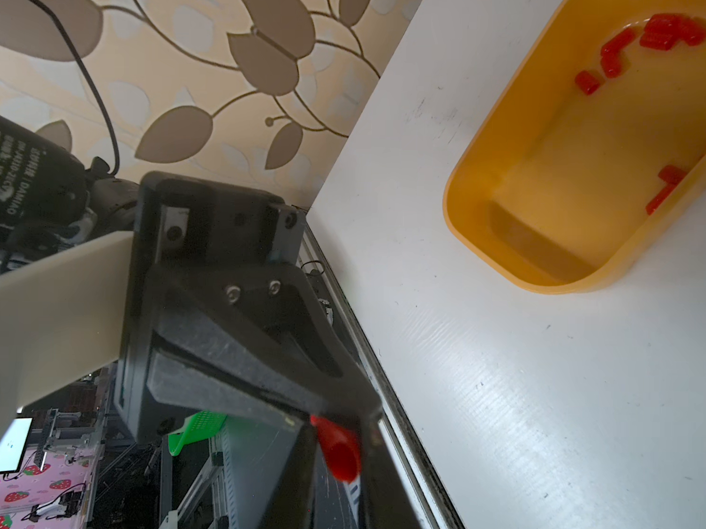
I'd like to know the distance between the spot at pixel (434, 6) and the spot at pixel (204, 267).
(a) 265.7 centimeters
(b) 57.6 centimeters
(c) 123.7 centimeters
b
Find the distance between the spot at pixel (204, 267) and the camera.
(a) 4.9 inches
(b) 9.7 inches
a
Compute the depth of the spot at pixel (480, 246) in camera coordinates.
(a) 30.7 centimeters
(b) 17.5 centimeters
a
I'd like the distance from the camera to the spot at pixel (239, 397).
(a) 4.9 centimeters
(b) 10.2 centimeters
b
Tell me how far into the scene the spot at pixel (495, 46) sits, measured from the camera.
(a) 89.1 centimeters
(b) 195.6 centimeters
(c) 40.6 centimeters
c
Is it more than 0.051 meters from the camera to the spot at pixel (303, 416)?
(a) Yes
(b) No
a
